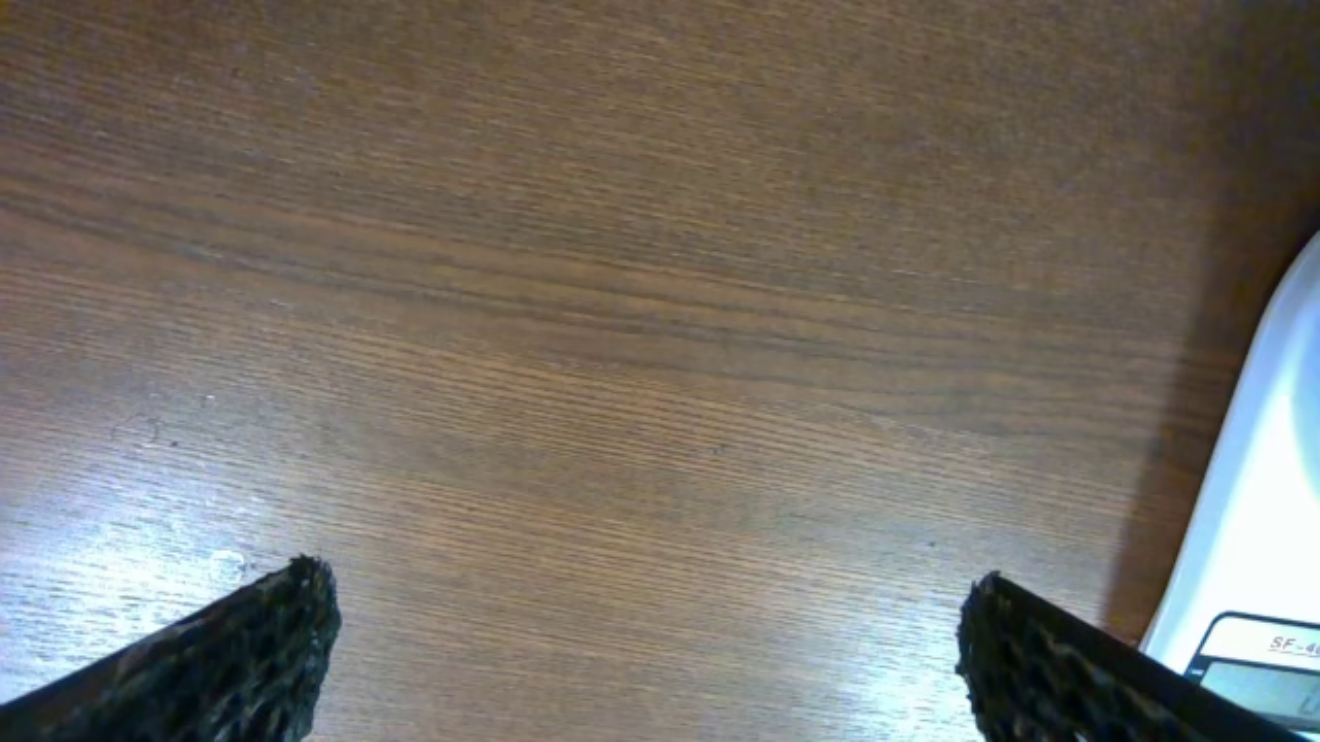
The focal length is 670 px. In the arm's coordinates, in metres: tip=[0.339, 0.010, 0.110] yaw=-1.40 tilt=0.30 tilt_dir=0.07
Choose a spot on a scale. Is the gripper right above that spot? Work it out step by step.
Scale: at (1234, 625)
Where the gripper would land: (646, 420)
Offset right in the image ≈ 0.188 m
Offset up in the image ≈ -0.062 m
Image right, in the arm's axes = (cos(yaw), sin(yaw)) = (cos(-1.40), sin(-1.40)) = (0.170, -0.985)
Image up, in the arm's axes = (-sin(yaw), cos(yaw)) = (0.985, 0.170)
Move = offset right × image right + offset up × image up = 0.188 × (0.170, -0.985) + (-0.062) × (0.985, 0.170) = (-0.029, -0.196) m
Goal = tip + move = (0.339, 0.010) + (-0.029, -0.196) = (0.310, -0.186) m
Length of the move = √((-0.029)² + (-0.196)²) = 0.198 m
Lined up (within 0.02 m)? 0.198 ≥ 0.02, so no
